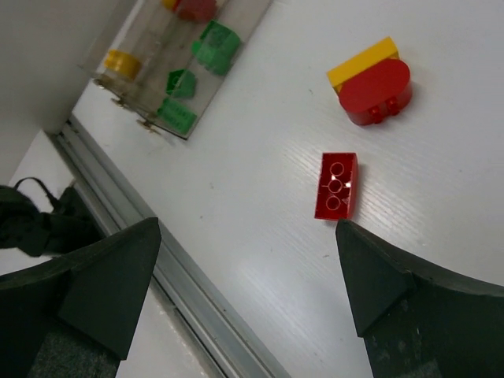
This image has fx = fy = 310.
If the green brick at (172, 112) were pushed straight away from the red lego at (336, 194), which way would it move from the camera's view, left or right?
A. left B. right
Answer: A.
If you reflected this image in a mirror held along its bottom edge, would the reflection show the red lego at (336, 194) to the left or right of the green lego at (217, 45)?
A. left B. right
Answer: B.
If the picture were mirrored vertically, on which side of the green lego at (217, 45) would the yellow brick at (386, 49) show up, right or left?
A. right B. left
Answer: A.
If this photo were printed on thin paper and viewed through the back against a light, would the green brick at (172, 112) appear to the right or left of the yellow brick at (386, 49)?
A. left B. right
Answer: B.
